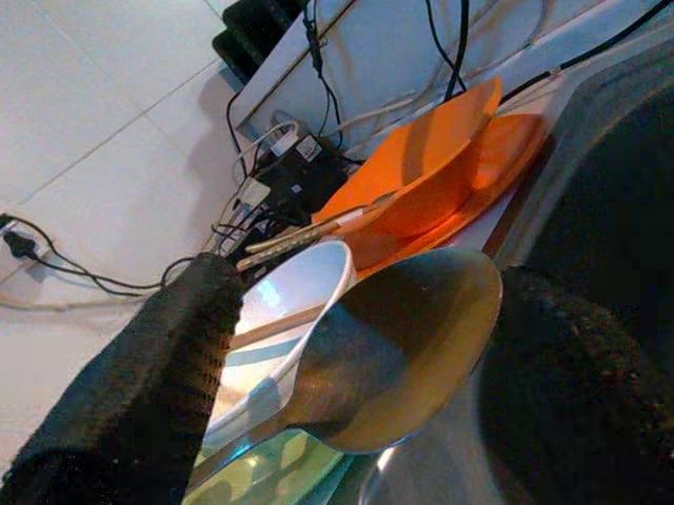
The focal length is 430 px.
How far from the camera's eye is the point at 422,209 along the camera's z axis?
324 millimetres

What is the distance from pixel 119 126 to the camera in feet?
2.535

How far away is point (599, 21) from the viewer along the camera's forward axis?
0.381 m

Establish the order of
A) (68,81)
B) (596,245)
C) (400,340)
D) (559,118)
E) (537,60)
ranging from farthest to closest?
(68,81)
(537,60)
(559,118)
(596,245)
(400,340)

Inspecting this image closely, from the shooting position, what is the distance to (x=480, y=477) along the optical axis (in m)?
0.168

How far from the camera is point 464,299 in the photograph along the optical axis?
112 mm

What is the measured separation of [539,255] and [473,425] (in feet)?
0.403

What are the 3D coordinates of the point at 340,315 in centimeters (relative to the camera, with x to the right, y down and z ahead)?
(0.1, 2.4, 14.7)

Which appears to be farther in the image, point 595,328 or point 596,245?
point 596,245

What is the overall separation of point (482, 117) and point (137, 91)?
0.718 meters

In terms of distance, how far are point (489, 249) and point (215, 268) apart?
233mm

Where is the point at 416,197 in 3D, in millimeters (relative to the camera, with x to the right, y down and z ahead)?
(57, -36, 303)

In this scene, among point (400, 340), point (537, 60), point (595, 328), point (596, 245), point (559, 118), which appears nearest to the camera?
point (595, 328)

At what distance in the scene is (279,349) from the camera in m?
0.309

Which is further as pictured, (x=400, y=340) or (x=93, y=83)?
(x=93, y=83)

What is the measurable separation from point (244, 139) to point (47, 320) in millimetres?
489

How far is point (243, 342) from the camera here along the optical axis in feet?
1.039

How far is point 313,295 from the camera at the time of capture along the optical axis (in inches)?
11.97

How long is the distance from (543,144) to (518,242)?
0.115 metres

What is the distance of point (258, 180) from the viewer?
73.1 centimetres

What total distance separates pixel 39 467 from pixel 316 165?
67.1 cm

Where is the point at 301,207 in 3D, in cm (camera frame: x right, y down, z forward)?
(-5.8, -6.5, 69.9)
